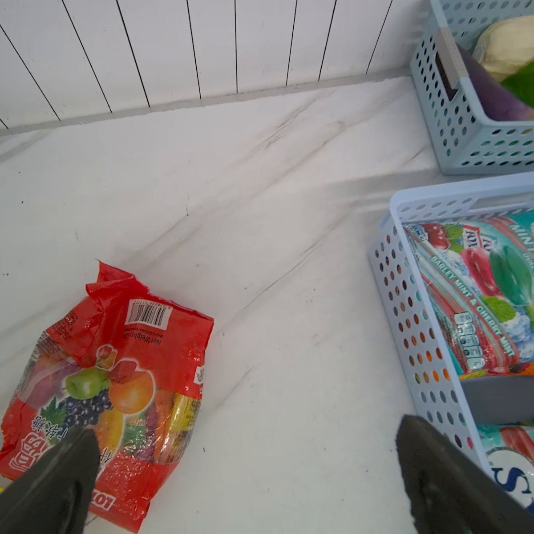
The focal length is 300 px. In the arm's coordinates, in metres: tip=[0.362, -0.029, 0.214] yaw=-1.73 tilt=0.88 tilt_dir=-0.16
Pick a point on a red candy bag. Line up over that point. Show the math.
Red candy bag: at (112, 377)
Going straight down, the gripper lands at: (231, 419)
Offset right in the picture ≈ -0.096 m
Offset up in the picture ≈ 0.031 m
Picture right, in the arm's axes = (cos(yaw), sin(yaw)) = (cos(-1.73), sin(-1.73)) = (-0.159, -0.987)
Picture up, in the arm's axes = (-sin(yaw), cos(yaw)) = (0.987, -0.159)
Move = offset right · picture right + offset up · picture up = -0.096 · (-0.159, -0.987) + 0.031 · (0.987, -0.159) = (0.046, 0.090) m
Goal = tip + move = (0.362, -0.029) + (0.046, 0.090) = (0.408, 0.061) m
Distance to move = √(0.046² + 0.090²) = 0.101 m
Already lined up (within 0.02 m)? 0.101 ≥ 0.02, so no
